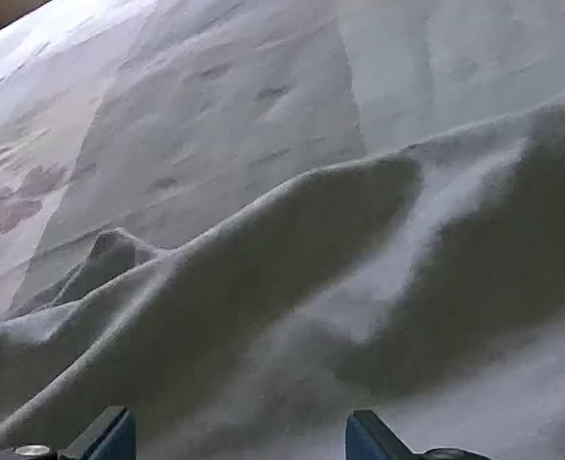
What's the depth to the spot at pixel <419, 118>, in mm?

Its depth is about 371 mm.

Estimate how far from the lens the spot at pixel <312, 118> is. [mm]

Around 424 mm.

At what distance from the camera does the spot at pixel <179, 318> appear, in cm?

The camera is 26.5 cm from the spot at pixel <179, 318>.

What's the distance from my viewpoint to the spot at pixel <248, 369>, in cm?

Depth: 24.6 cm.

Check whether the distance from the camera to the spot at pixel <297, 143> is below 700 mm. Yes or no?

Yes

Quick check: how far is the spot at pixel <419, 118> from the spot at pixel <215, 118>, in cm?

Estimated: 17.5 cm.

